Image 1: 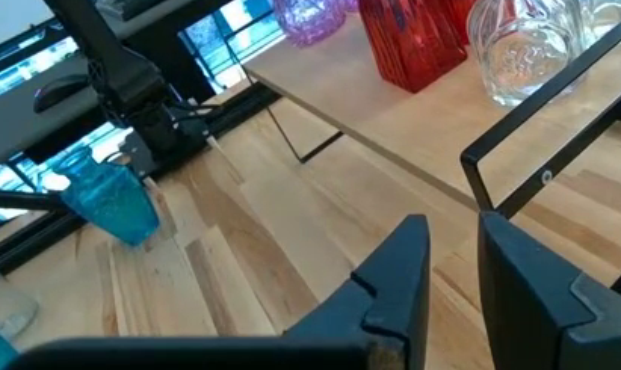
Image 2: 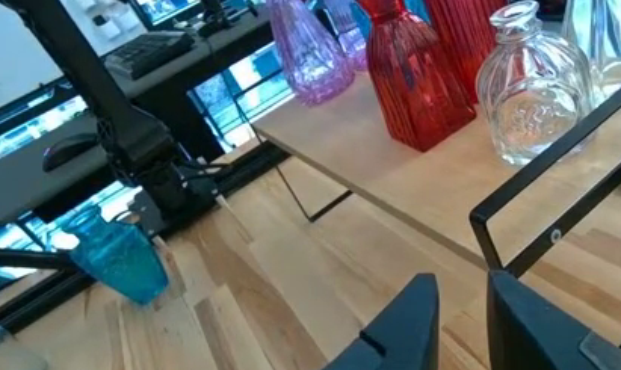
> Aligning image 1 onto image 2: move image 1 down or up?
Down.
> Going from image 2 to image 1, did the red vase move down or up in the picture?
Up.
